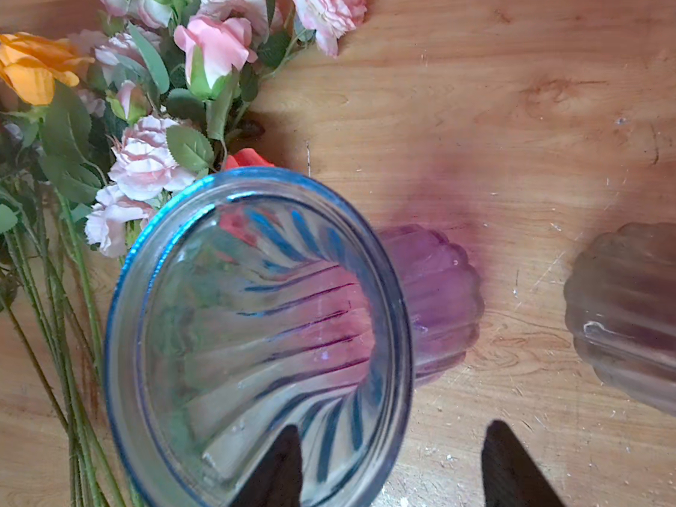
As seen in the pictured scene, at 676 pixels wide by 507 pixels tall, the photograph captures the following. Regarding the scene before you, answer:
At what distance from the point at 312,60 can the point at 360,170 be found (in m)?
0.114

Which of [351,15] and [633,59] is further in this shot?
[351,15]

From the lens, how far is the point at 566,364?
27.3cm

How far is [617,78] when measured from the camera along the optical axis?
0.860ft

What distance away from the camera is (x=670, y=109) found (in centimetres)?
24.7

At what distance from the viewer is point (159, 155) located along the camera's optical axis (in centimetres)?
33.0

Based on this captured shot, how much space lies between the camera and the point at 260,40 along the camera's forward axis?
35.4 cm

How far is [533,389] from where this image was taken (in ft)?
0.925

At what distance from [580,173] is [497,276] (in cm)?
9.3

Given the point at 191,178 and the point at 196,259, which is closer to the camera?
the point at 196,259

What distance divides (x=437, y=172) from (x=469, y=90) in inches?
2.69

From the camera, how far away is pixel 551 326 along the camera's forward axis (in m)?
0.278

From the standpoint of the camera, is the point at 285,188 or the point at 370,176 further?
the point at 370,176

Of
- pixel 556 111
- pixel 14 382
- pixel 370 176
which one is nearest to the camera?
pixel 556 111

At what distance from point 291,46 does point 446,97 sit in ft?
0.502

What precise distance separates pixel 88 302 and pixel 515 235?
16.25 inches

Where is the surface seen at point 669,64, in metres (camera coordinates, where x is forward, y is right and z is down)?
(0.248, 0.237, -0.126)

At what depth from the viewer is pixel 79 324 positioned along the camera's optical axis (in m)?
0.483

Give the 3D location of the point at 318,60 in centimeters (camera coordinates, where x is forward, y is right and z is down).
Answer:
(37.2, -1.7, -16.9)

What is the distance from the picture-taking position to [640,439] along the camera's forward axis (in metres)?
0.253

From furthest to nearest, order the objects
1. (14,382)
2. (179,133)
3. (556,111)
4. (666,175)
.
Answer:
(14,382), (179,133), (556,111), (666,175)

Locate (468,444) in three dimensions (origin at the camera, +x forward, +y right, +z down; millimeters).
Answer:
(301, 98, 131)

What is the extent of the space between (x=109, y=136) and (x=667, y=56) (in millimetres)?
496
